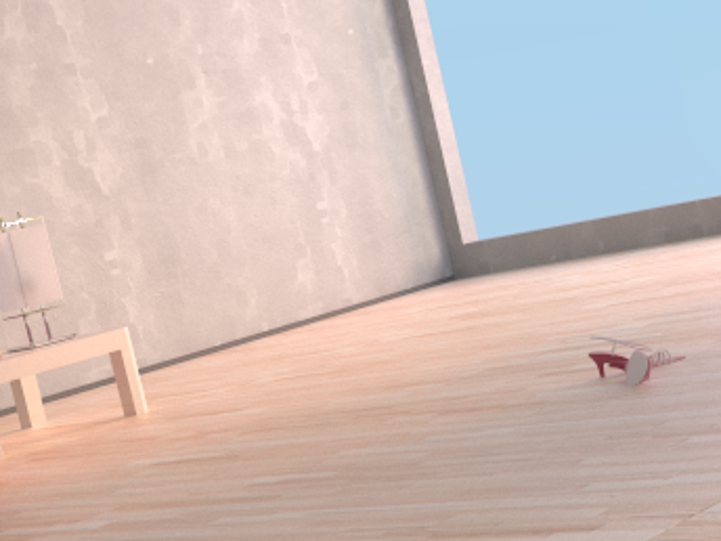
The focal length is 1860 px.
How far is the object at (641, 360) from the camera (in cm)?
364.7
